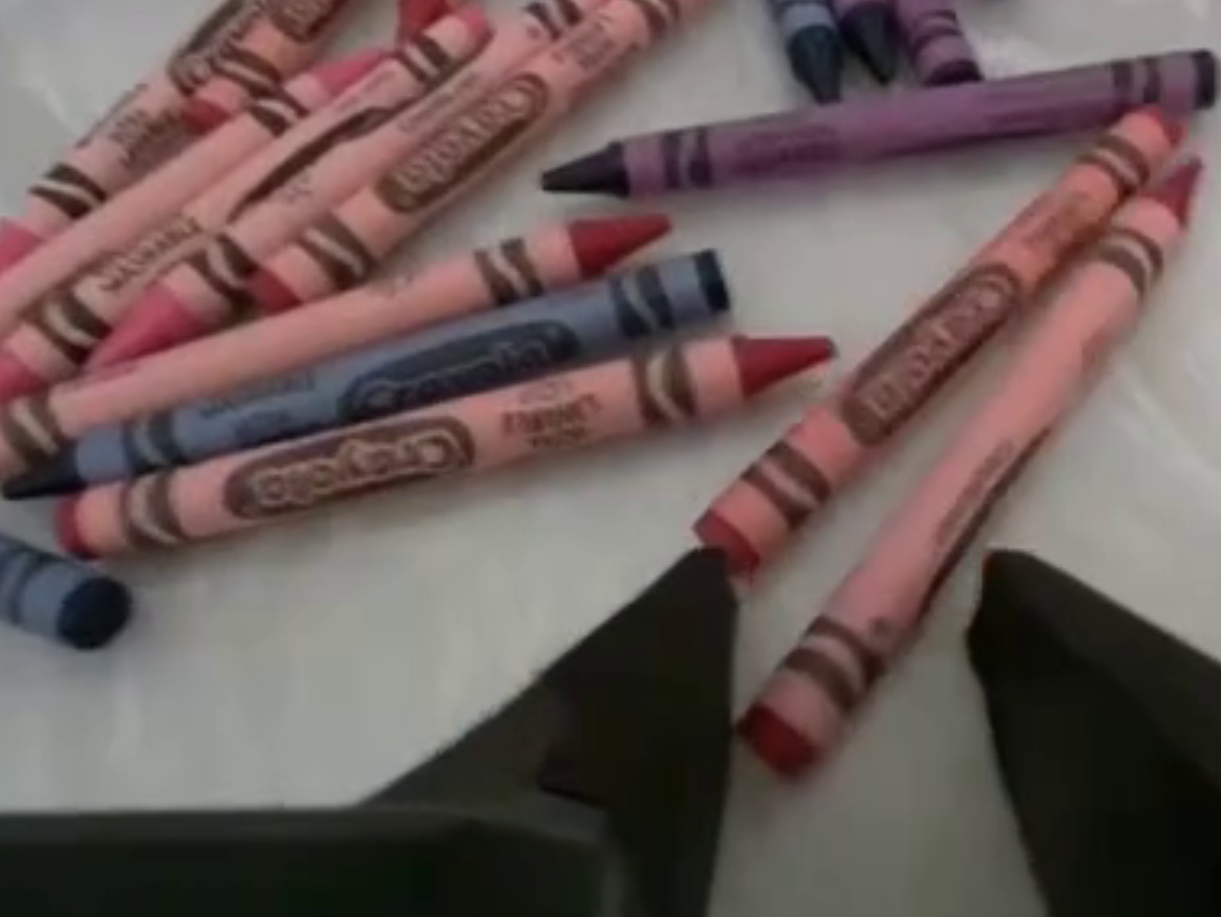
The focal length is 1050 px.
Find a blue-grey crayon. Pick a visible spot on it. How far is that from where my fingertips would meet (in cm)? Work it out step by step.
Where the fingertips would meet: at (855, 604), depth ≈ 11.0 cm
Blue-grey crayon: at (579, 327), depth ≈ 11.4 cm
Ahead = object depth - fingertip depth = 11.4 - 11.0 = 0.4 cm
Right of the fingertips ≈ -2.9 cm
Down from the fingertips ≈ -2.9 cm
Distance = √(ahead² + right² + down²) = √(0.4² + (-2.9)² + (-2.9)²) = 4.1 cm
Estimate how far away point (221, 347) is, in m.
0.115
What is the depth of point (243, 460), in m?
0.109
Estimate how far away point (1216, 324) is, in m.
0.114
